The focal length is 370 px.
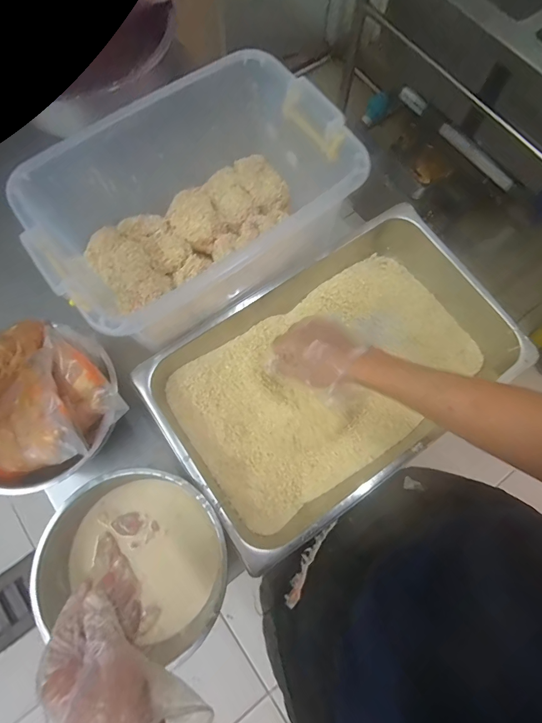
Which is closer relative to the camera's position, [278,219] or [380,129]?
[278,219]

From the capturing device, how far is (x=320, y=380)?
0.484 m

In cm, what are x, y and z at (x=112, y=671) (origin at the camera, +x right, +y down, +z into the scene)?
(-13.0, 25.4, 31.3)

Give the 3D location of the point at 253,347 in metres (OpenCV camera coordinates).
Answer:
(-0.030, -0.024, 0.633)

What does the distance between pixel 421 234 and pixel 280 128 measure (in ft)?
0.948

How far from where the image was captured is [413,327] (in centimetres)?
66.1

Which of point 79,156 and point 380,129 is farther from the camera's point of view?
point 380,129

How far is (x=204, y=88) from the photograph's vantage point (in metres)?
0.547

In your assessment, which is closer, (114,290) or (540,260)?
(114,290)

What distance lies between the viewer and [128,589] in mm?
408

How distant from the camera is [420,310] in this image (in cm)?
66.0

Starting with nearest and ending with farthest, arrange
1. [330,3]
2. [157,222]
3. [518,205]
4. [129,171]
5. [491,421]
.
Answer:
1. [491,421]
2. [129,171]
3. [157,222]
4. [518,205]
5. [330,3]

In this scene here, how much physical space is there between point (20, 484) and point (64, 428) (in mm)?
132

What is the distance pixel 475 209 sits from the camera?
1421 mm

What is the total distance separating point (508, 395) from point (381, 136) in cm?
189.3

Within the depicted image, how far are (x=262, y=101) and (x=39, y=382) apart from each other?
52.5 centimetres

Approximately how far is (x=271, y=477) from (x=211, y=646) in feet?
3.067

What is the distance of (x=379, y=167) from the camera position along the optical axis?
1359 mm

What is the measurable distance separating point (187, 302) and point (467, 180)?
149.7 cm

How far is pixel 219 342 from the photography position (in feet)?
2.037

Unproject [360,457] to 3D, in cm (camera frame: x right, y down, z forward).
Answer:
(13.5, 14.5, 57.2)

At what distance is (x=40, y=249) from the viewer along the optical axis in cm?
46.2

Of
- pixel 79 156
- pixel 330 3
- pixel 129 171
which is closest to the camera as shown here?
pixel 79 156
